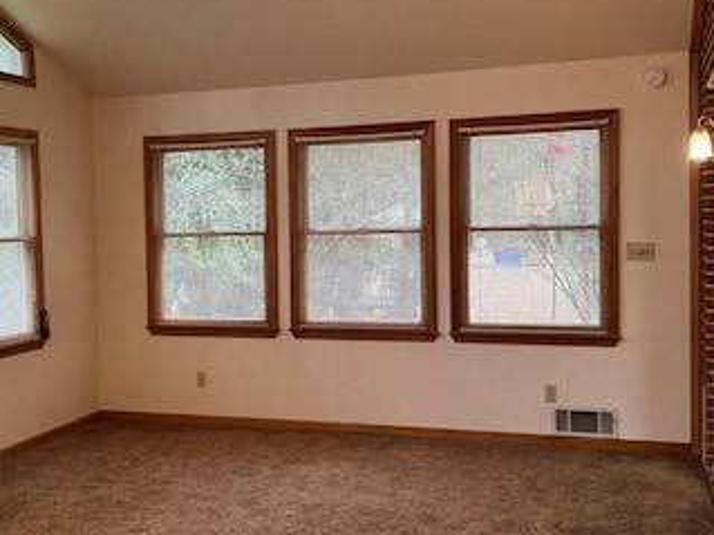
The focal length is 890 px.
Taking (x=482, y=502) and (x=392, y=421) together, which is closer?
(x=482, y=502)

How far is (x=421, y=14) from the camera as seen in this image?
544 centimetres

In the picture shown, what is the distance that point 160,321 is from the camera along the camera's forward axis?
667 centimetres

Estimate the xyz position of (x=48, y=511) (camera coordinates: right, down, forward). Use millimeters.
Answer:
(-1632, 1291, 4590)

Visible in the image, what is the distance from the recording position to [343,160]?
6.32 metres

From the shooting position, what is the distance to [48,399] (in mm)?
6112

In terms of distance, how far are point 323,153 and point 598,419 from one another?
2544mm

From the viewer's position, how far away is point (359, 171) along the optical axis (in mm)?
6290

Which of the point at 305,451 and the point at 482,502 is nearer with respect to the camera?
the point at 482,502

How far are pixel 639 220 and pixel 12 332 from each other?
4129 millimetres

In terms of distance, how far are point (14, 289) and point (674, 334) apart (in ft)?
14.0

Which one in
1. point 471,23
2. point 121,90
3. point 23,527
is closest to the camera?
point 23,527

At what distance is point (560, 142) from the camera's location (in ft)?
19.6

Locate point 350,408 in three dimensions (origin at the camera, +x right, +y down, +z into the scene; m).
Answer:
(-0.06, 0.99, 6.37)

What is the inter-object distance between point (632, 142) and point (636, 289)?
0.93 m

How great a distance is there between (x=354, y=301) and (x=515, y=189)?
52.5 inches

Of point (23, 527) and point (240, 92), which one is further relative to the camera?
point (240, 92)

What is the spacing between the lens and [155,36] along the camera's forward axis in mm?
5787

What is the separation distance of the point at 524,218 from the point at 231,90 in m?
2.25

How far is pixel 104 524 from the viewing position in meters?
4.41

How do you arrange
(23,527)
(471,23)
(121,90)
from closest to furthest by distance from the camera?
(23,527), (471,23), (121,90)

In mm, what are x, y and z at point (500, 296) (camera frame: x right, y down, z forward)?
(934, 191, 6105)

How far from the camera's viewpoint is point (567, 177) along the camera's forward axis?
5972 millimetres
